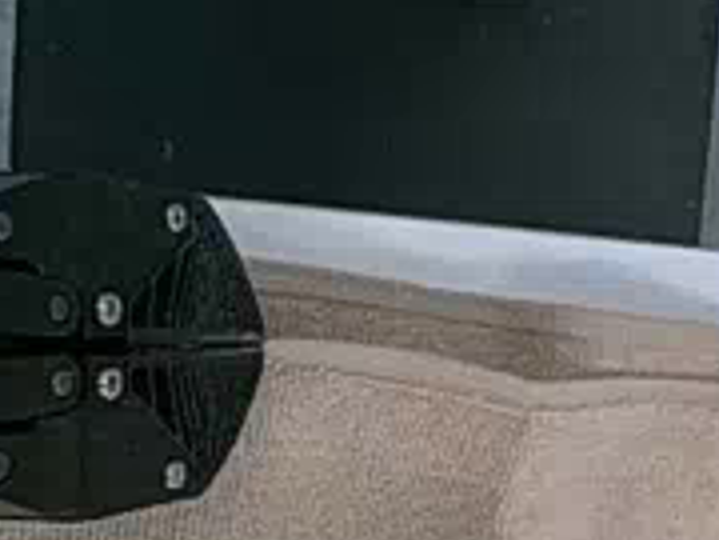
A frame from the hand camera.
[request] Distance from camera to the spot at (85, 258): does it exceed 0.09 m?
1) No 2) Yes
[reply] 2
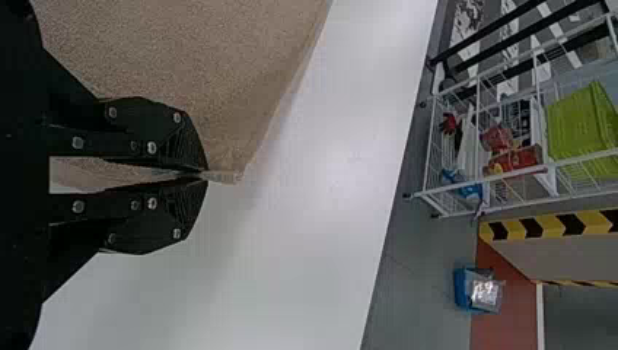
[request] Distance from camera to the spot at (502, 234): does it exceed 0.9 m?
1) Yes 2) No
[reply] 1
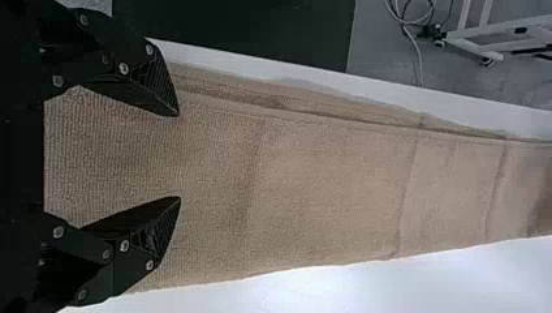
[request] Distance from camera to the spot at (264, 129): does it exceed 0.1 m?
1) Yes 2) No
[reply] 1
